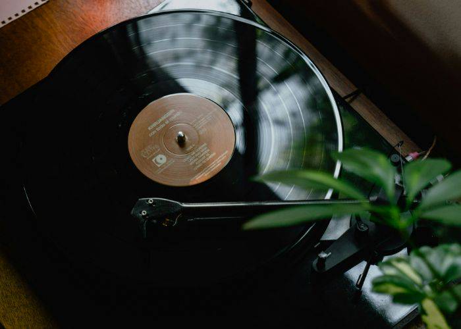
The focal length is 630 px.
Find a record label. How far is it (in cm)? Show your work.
Pixel: (181, 139)
Edge pixels: (128, 146), (234, 133)
Size in pixels = √((234 − 128)² + (146 − 133)²) = 107 px
Actual size ≈ 10.6 cm
Distance = focal length × actual size ÷ size in pixels = 630 × 10.6 ÷ 107 = 62.4 cm
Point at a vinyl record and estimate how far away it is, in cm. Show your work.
Pixel: (143, 152)
Edge pixels: (25, 189), (328, 89)
Size in pixels = √((328 − 25)² + (189 − 89)²) = 319 px
Actual size ≈ 30.4 cm
Distance = focal length × actual size ÷ size in pixels = 630 × 30.4 ÷ 319 = 60.0 cm
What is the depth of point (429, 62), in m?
0.62
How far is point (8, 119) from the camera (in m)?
0.64
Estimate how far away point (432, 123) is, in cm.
68.3
